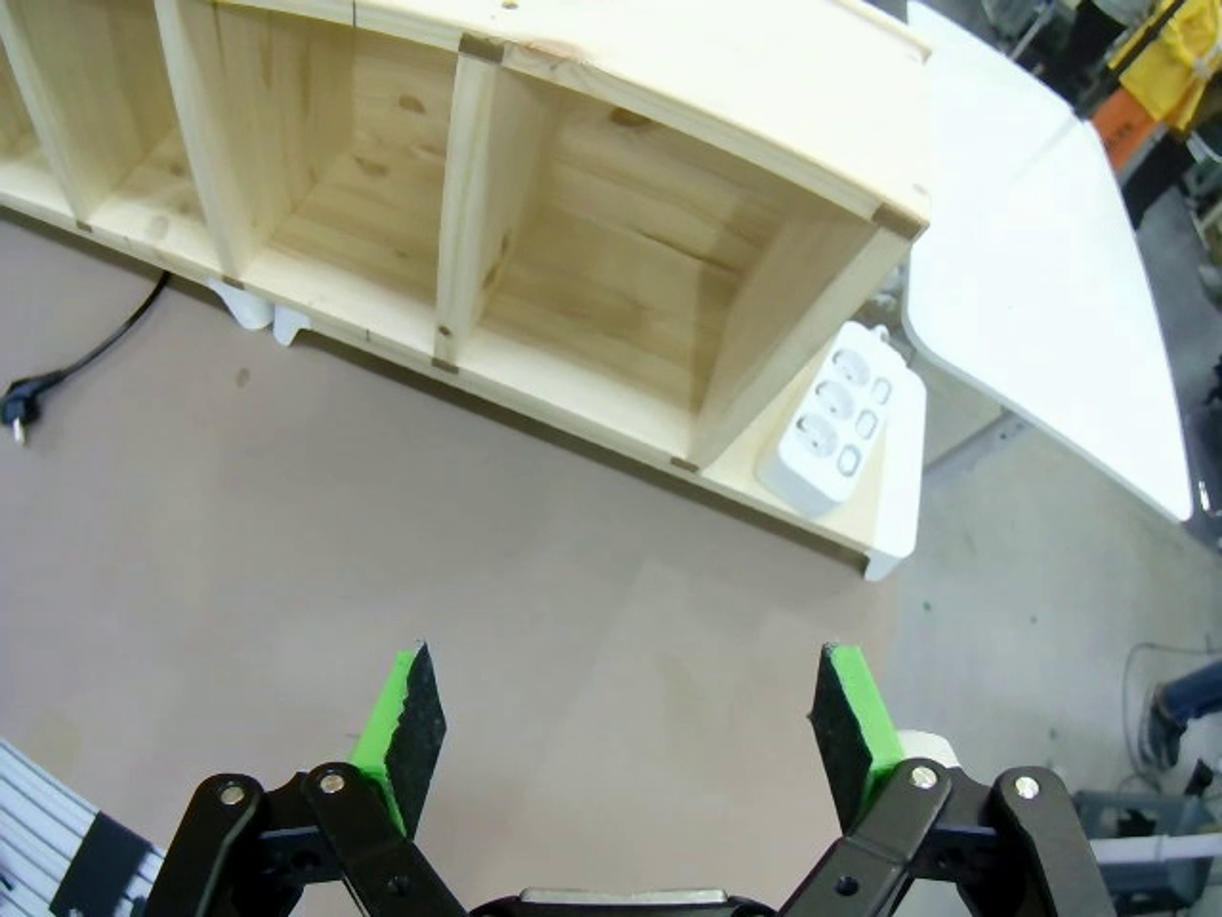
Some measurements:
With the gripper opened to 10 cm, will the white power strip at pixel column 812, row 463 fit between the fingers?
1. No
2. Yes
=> 2.
